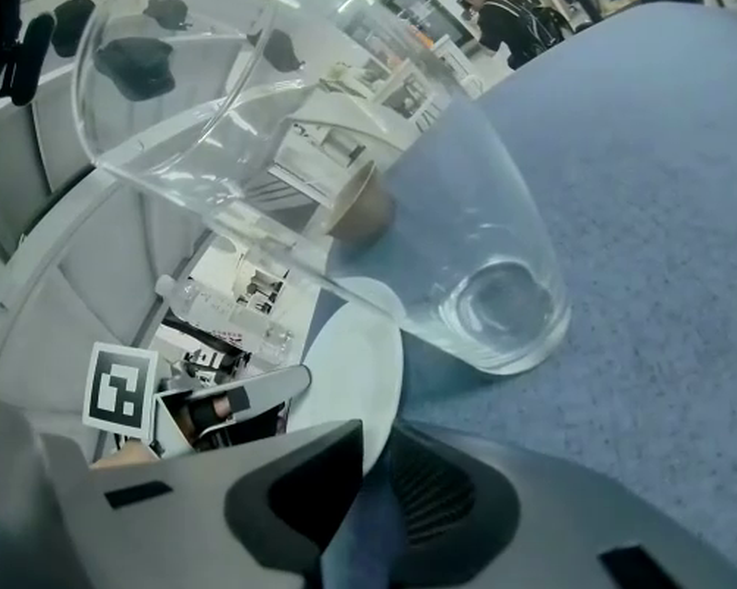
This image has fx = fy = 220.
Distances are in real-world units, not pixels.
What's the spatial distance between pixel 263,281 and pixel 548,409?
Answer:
378.6 centimetres
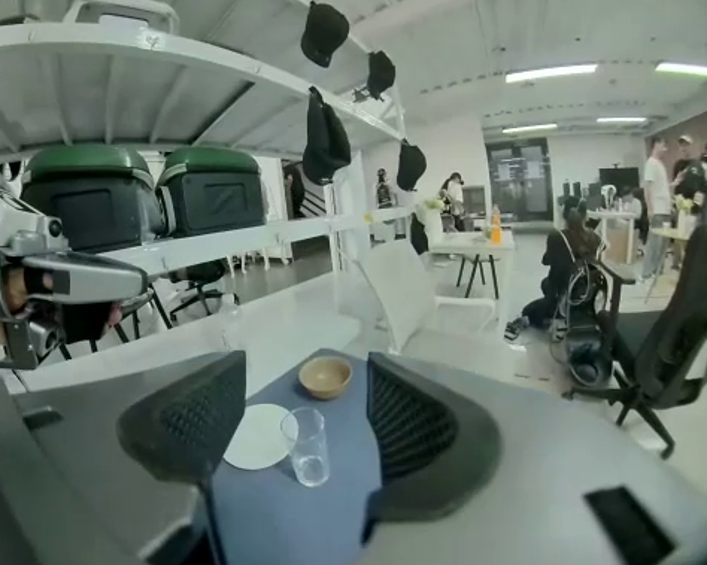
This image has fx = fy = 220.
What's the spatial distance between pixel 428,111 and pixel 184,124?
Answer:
452.7 centimetres
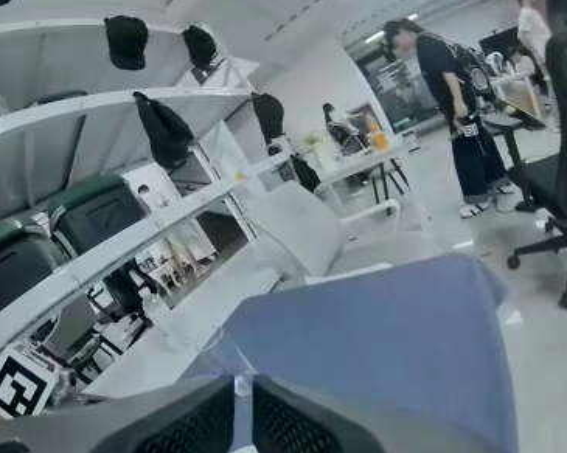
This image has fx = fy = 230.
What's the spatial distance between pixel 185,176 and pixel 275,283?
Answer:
404.8 centimetres
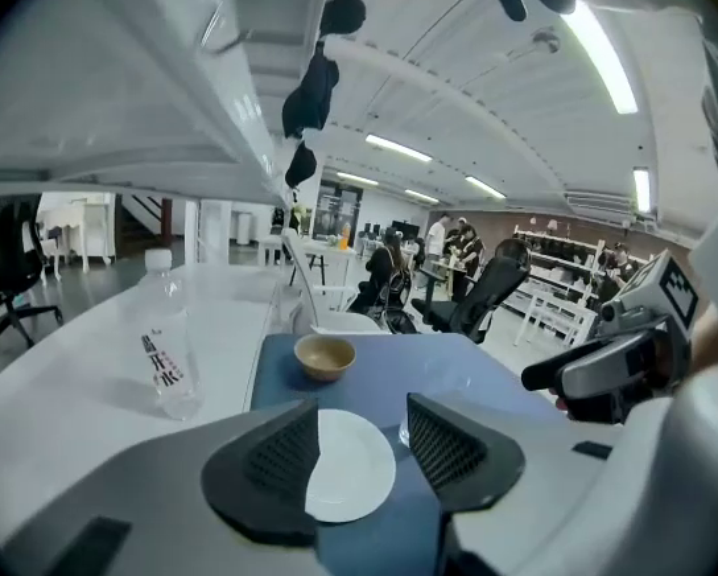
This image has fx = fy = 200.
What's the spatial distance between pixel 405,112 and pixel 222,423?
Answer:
363.0 centimetres
